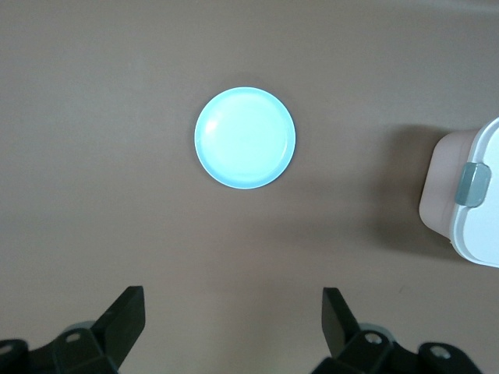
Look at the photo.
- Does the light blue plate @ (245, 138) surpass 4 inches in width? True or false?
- true
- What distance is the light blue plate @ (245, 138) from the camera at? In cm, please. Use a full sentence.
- Along the camera's viewing axis, the light blue plate @ (245, 138) is 56.9 centimetres out.
